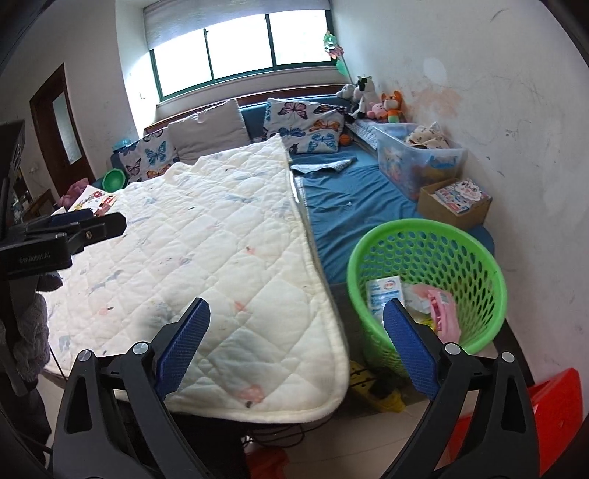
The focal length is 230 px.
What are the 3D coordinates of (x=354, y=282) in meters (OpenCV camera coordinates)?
(0.080, 0.062, 0.303)

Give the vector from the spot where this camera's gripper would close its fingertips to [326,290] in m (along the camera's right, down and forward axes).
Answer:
(0.035, 0.027, 0.137)

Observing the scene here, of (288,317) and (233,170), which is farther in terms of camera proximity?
(233,170)

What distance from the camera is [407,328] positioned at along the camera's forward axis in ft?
0.277

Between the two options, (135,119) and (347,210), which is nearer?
(347,210)

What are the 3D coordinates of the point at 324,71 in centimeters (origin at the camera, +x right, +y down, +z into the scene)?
(29.6, -175.1, 191.8)

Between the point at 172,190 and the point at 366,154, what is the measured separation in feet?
3.959

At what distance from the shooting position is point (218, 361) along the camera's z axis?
0.202 meters

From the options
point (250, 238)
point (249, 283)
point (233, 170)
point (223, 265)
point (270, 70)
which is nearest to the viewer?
point (249, 283)

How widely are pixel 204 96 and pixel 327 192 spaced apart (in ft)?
6.391

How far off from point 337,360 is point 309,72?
8.288ft

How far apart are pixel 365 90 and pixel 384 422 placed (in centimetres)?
178.0

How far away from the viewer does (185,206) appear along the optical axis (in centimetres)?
46.7

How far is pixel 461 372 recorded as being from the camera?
1.99 inches

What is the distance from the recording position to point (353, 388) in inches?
14.18

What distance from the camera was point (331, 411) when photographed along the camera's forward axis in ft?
0.524

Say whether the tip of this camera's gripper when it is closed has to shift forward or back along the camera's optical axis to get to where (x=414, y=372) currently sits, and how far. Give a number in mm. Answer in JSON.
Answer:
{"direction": "back", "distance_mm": 58}

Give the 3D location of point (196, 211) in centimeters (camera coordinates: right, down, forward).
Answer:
(-20.8, -5.5, 44.0)

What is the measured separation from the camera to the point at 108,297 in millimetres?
278

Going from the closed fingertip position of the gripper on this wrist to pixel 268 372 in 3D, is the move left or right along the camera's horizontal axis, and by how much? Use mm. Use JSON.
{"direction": "left", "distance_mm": 29}

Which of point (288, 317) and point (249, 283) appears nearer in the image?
point (288, 317)

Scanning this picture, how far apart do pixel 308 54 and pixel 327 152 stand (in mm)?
1545

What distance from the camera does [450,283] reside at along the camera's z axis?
38.3 centimetres

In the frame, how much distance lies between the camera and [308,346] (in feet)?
0.688

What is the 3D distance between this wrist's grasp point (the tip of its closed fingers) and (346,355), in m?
0.113

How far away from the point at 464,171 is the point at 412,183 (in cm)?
28.8

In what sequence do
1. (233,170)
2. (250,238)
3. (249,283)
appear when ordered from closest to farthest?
(249,283) < (250,238) < (233,170)
